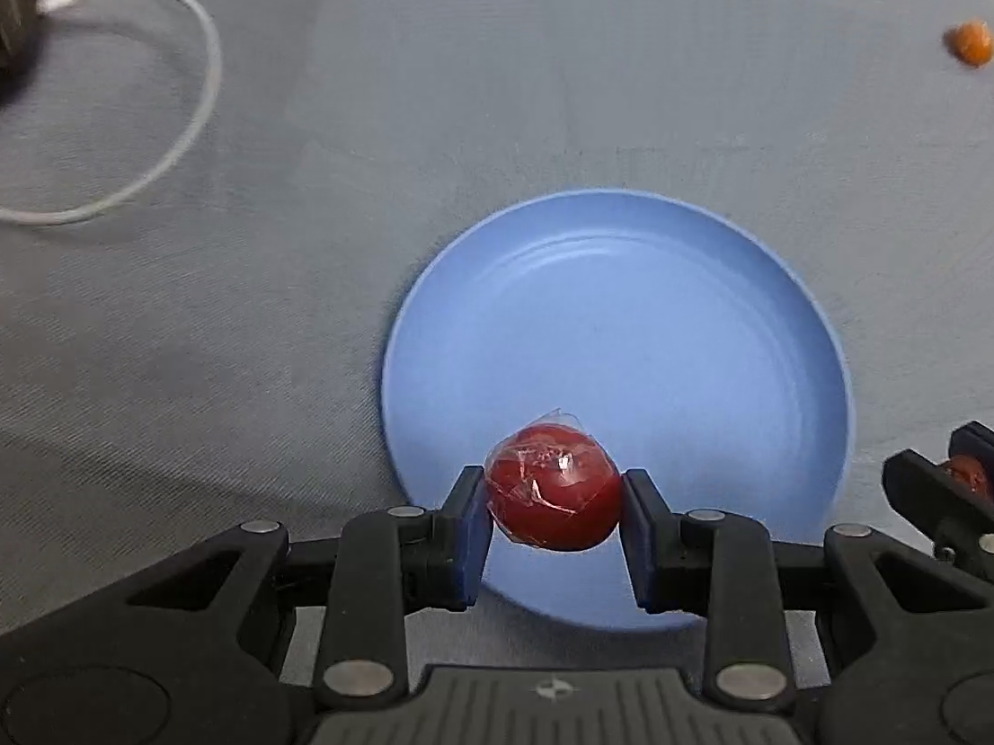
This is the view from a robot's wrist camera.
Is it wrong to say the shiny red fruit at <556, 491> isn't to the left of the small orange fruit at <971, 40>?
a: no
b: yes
b
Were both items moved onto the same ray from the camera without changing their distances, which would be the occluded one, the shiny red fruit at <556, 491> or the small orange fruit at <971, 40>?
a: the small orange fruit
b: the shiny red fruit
a
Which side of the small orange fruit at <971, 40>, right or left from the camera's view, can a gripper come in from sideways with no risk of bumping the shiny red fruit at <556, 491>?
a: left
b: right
b
